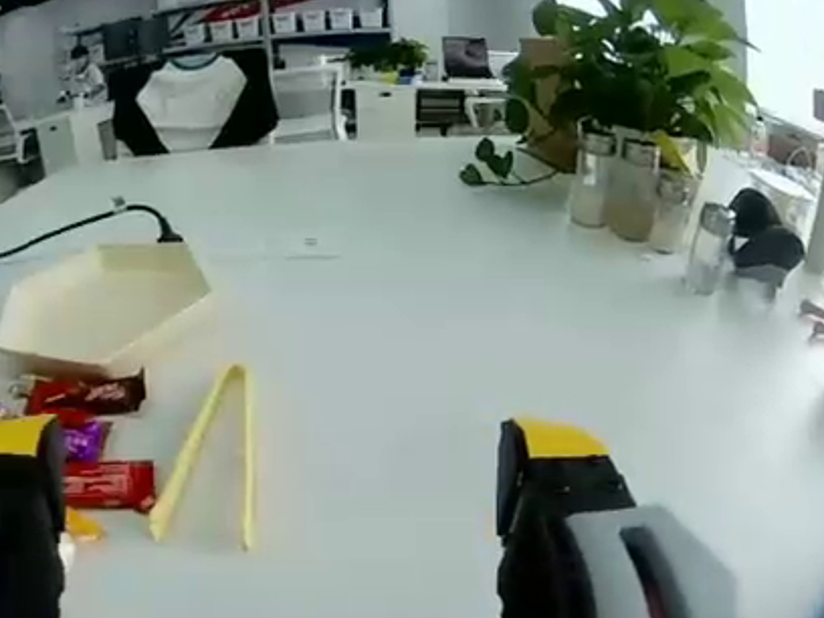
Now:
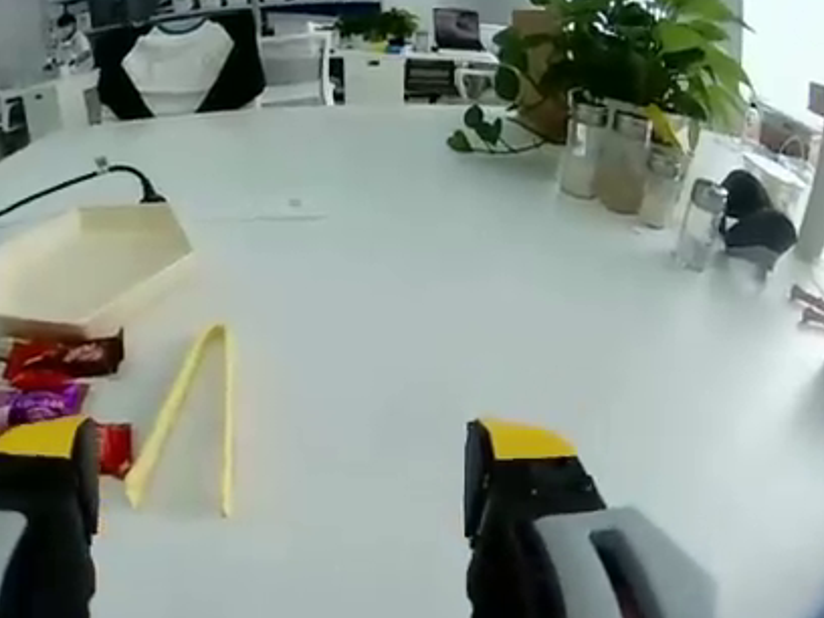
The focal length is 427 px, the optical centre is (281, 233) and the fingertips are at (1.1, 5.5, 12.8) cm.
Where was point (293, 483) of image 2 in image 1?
[312, 518]
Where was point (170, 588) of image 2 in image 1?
[192, 617]
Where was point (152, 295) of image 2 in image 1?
[172, 336]
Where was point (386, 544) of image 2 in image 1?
[402, 573]
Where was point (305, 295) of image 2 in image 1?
[322, 335]
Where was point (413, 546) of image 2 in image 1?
[428, 574]
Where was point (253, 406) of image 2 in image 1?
[272, 445]
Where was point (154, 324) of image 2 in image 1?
[175, 364]
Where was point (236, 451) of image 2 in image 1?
[257, 488]
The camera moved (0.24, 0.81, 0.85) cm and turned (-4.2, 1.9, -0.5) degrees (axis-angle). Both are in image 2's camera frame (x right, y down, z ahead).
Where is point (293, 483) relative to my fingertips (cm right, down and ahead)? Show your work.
Match in image 1: (312, 518)
Lens distortion: too large to triangulate
Estimated depth ~ 18.5 cm
Right of the camera ~ 0.6 cm
Down from the camera ~ 12.4 cm
From the fingertips = (right, down, depth) - fingertips = (0.6, 12.4, 18.5) - (1.1, 5.5, 12.8) = (-0.5, 6.9, 5.7) cm
If I closed now, would that point be between the fingertips? no
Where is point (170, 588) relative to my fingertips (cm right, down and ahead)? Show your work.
Match in image 1: (192, 617)
Lens distortion: too large to triangulate
Estimated depth ~ 13.3 cm
Right of the camera ~ -4.8 cm
Down from the camera ~ 15.5 cm
From the fingertips = (right, down, depth) - fingertips = (-4.8, 15.5, 13.3) - (1.1, 5.5, 12.8) = (-5.9, 10.0, 0.5) cm
If I closed now, would that point be between the fingertips? no
